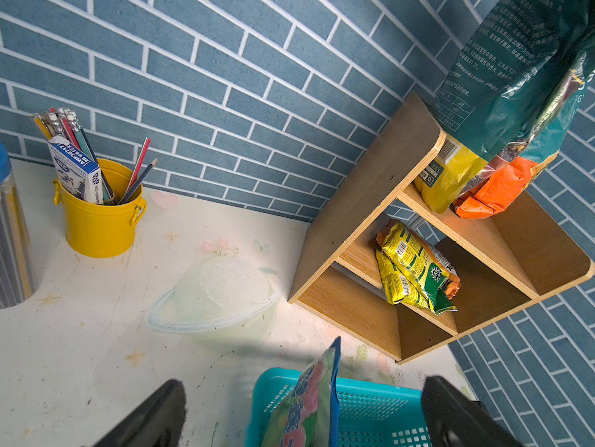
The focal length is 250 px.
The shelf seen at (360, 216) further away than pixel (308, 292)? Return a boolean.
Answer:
False
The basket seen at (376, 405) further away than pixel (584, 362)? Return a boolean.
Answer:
False
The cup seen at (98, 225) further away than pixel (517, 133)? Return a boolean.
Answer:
True
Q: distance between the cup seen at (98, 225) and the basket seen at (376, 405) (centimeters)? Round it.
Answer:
Estimated: 51 cm.
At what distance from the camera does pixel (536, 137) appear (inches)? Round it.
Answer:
12 in, roughly.
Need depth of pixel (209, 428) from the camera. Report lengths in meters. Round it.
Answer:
Roughly 0.34 m from the viewpoint.
